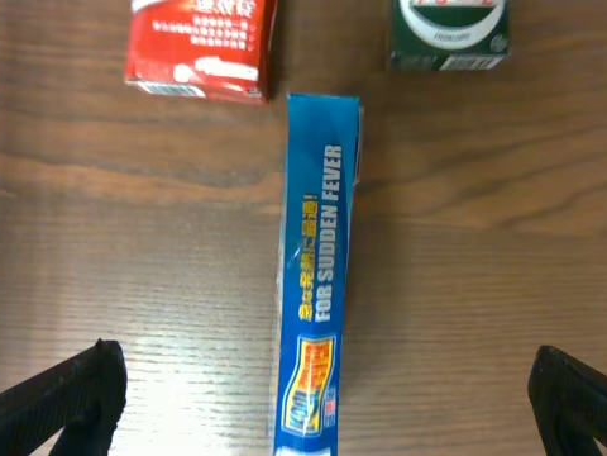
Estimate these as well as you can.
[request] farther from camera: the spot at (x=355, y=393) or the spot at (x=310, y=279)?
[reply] spot at (x=355, y=393)
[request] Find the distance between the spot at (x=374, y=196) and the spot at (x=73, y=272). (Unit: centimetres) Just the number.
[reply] 18.2
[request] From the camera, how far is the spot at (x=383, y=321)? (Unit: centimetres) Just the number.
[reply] 24.3
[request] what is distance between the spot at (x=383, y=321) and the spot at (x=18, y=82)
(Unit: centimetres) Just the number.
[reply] 25.3
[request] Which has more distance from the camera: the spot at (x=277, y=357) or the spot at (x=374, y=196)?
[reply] spot at (x=374, y=196)
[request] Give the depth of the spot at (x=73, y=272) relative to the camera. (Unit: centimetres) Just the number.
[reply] 24.7
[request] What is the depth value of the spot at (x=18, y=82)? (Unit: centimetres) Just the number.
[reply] 24.3
